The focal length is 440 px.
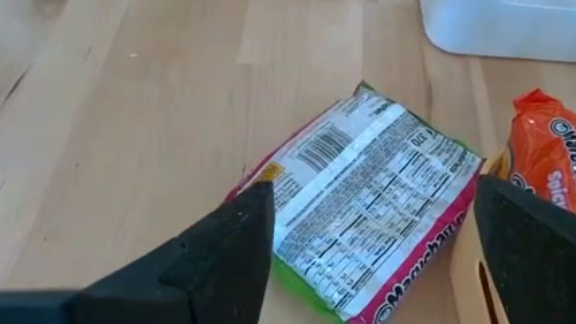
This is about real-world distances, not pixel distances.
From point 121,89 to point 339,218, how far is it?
0.182 m

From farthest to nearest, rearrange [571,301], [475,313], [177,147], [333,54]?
[333,54] → [177,147] → [475,313] → [571,301]

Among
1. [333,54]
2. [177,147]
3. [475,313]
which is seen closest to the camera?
[475,313]

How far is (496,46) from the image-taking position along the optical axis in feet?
1.046

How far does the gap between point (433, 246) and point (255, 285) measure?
152mm

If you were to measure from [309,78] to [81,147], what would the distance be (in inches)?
6.18

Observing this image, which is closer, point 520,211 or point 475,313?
point 520,211

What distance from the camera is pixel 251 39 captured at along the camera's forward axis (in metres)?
0.334

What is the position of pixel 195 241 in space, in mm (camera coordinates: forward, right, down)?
(78, -16, 14)

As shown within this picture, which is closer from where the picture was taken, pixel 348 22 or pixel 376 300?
pixel 376 300

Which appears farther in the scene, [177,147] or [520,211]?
[177,147]

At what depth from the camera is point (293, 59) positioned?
324mm

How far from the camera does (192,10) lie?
13.72 inches

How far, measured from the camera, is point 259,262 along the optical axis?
0.095m

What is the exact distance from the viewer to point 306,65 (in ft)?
1.055

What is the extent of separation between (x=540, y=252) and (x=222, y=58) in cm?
28.3

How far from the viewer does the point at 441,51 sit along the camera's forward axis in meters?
0.331

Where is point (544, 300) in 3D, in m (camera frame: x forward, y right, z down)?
(0.071, 0.043, 0.023)

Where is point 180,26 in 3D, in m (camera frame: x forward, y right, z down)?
(0.339, -0.083, -0.105)

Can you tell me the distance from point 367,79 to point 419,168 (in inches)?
3.96

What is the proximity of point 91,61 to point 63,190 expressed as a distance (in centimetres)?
10.3

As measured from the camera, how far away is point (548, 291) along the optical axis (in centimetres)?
7.0

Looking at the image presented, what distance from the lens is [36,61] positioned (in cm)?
31.9
